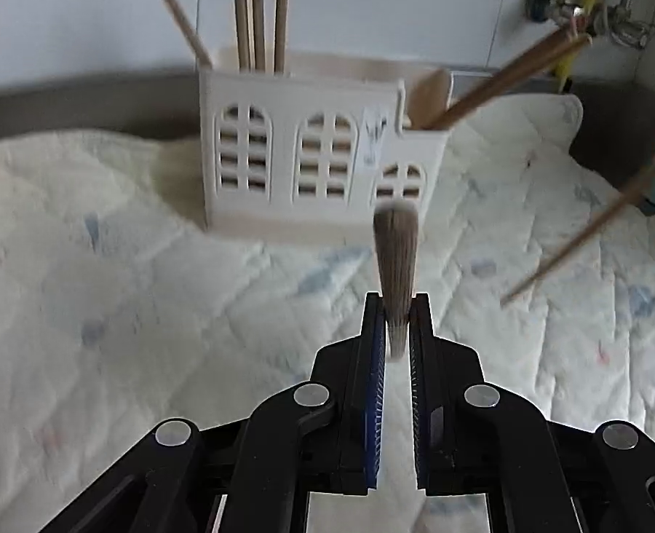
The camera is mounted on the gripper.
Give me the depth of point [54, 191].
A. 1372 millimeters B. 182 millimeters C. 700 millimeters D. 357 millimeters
D
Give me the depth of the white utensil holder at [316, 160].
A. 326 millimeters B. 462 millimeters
A
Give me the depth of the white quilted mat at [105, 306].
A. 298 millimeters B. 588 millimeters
A
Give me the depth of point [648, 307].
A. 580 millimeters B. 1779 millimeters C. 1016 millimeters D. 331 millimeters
D
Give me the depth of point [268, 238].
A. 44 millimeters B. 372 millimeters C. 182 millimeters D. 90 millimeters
B
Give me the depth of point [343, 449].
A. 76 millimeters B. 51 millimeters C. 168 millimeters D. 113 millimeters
A
